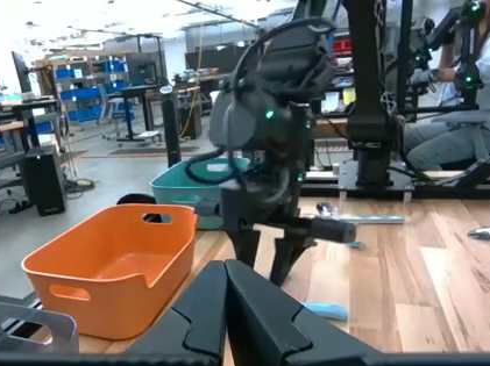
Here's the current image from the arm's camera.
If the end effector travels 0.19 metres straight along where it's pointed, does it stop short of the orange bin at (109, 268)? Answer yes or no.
Yes.
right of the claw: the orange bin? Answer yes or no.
No.
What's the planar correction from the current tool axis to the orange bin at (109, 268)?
0.126 metres to the left and 0.195 metres down.
